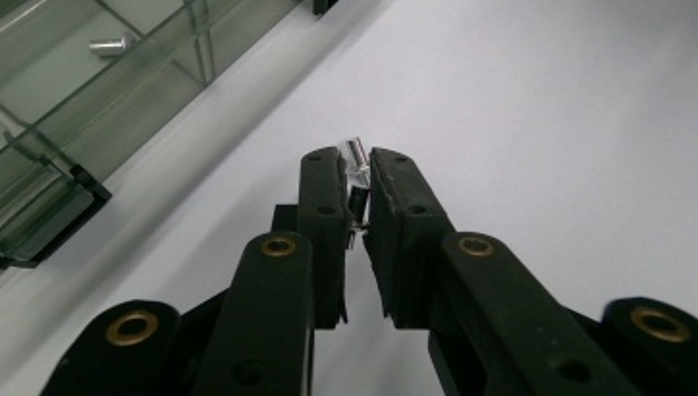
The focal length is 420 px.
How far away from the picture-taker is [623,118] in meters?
0.166

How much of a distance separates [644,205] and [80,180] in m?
0.180

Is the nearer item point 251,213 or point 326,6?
point 251,213

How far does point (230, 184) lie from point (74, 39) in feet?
0.232

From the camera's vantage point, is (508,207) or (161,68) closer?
(161,68)

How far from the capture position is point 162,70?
10.5 centimetres

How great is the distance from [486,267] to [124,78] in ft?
0.285

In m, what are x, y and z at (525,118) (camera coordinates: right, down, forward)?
(0.065, -0.029, 0.156)

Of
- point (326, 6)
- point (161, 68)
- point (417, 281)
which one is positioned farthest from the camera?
point (326, 6)

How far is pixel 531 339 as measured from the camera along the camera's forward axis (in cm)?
5.5

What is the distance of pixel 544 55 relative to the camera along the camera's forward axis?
16.7 cm

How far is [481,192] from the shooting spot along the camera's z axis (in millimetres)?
144

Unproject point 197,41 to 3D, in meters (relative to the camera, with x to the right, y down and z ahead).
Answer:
(-0.041, -0.042, 0.109)

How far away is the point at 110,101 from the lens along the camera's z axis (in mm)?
95

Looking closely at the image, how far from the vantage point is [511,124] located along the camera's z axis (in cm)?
15.4

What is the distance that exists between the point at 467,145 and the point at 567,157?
0.127 feet

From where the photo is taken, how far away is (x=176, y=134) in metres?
0.128

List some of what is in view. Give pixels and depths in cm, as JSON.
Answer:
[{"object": "small metal pin", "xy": [357, 157], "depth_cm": 13.6}]
